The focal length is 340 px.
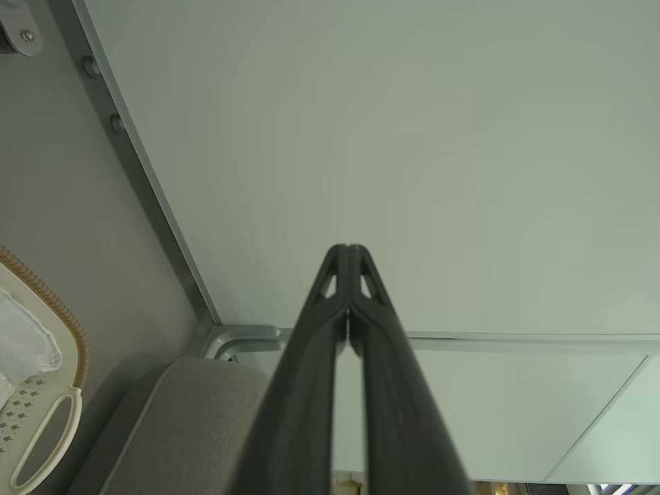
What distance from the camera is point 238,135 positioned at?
0.58 m

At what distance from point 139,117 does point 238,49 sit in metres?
0.22

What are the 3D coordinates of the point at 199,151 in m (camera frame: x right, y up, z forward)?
(-0.237, 0.175, 0.611)

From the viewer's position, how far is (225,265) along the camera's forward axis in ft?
2.60

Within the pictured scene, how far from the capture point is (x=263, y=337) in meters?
0.94

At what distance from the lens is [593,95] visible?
0.47 metres

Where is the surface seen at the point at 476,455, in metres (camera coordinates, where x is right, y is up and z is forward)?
(0.572, -0.814, 1.301)

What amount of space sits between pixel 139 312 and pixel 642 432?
160.6 cm

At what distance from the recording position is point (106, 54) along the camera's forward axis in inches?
20.43

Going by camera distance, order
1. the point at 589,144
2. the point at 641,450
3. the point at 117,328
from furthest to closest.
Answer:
the point at 641,450
the point at 117,328
the point at 589,144

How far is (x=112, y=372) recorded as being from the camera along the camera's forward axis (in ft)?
2.15

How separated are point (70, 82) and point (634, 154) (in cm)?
94.4

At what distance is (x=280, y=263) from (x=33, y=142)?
476 mm

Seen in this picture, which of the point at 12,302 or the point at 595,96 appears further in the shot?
the point at 595,96

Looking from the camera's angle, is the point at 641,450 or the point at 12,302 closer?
the point at 12,302

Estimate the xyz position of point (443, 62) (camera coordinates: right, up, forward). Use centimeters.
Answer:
(16.5, 26.8, 47.1)

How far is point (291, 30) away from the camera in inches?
18.45

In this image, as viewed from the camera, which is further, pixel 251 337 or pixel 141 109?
pixel 251 337

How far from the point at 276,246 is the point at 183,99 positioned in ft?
1.09

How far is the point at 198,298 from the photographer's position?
97.4 cm

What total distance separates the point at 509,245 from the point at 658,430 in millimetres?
1080

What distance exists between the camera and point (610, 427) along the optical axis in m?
1.09

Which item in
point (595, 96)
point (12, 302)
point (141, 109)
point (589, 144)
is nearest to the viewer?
point (12, 302)
